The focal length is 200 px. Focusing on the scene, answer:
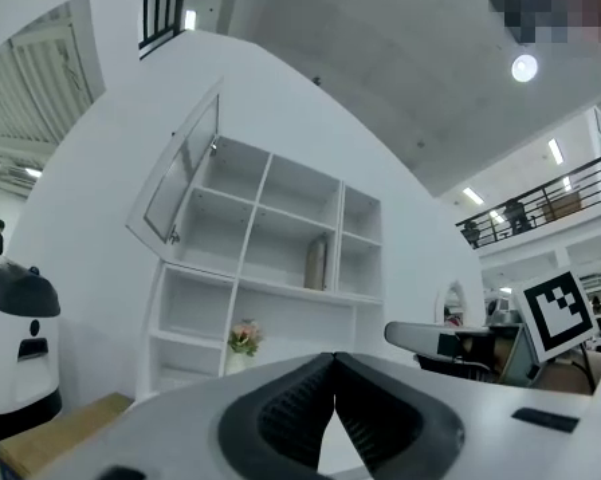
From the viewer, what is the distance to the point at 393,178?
5.723 ft

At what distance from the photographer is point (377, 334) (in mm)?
912

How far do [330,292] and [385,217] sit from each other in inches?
36.64

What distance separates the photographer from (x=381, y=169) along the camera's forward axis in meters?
1.719

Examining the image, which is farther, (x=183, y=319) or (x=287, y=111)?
(x=287, y=111)

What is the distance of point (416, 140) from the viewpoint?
483.5 cm

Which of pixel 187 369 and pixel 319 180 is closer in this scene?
pixel 187 369

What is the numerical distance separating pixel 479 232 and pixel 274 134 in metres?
5.302

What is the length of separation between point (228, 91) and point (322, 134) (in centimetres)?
82.1

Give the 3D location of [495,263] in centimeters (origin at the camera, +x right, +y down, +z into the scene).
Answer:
(394.2, 42.2, 298.3)

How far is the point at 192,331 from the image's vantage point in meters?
0.815

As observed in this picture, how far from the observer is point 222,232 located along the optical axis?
1.025 metres

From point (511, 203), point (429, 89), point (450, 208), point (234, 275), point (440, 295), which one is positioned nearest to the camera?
point (234, 275)

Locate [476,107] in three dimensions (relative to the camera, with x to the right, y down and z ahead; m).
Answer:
(4.056, -3.327, 3.314)

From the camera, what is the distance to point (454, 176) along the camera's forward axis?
493.5 centimetres

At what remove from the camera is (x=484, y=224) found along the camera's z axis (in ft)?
12.676

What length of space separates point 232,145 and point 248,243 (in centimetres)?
50.5

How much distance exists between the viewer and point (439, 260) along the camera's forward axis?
1608 millimetres

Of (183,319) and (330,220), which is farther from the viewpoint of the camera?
(330,220)

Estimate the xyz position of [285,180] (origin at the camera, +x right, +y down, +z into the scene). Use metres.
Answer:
(-0.094, -0.348, 1.173)

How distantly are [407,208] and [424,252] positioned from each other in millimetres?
432

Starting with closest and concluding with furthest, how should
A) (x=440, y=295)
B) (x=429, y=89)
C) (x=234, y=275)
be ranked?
(x=234, y=275) → (x=440, y=295) → (x=429, y=89)

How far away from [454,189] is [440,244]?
17.915 feet
